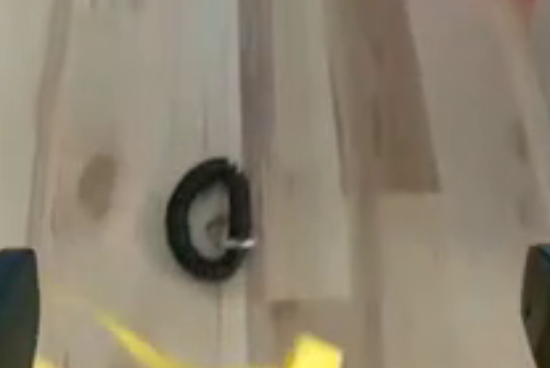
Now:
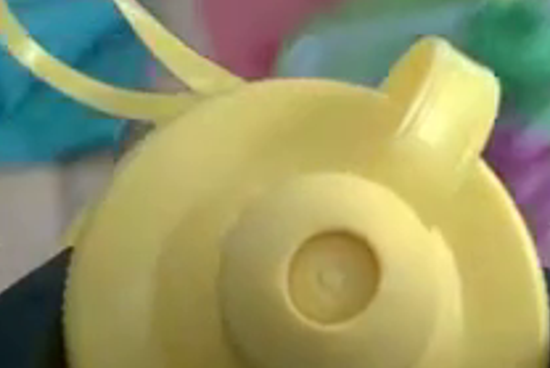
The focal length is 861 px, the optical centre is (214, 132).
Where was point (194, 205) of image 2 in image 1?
moved
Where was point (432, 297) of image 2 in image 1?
moved
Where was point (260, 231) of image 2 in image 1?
moved
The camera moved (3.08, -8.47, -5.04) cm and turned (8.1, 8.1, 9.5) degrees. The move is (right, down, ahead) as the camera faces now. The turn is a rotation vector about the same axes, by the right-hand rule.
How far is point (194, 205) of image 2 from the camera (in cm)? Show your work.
Same point in image 1: it moved, so can't triangulate
Depth ≈ 8.0 cm
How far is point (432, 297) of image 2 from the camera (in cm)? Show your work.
Same point in image 1: it moved, so can't triangulate
Depth ≈ 7.2 cm
